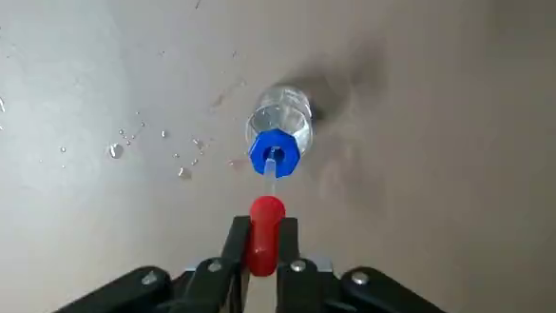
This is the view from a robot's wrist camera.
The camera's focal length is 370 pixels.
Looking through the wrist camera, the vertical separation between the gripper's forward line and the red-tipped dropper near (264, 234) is 7 mm up.
